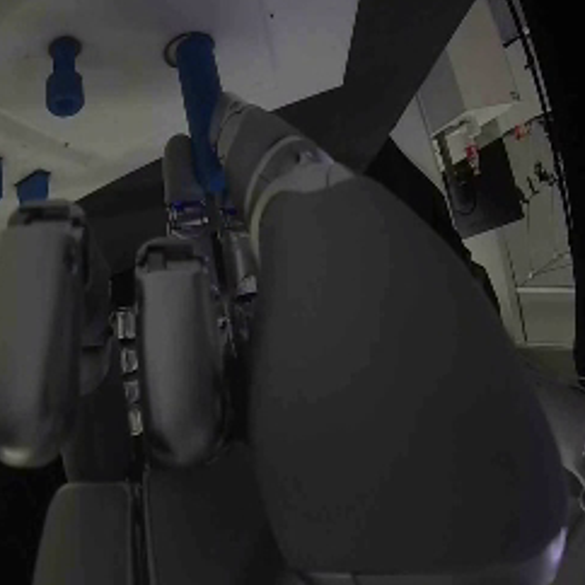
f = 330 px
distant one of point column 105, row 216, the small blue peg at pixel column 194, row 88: point column 105, row 216
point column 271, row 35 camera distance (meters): 0.136
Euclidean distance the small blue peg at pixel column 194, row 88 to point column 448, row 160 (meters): 1.659
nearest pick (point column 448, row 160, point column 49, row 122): point column 49, row 122
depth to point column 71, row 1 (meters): 0.070
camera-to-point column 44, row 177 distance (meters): 0.155
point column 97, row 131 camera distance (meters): 0.150
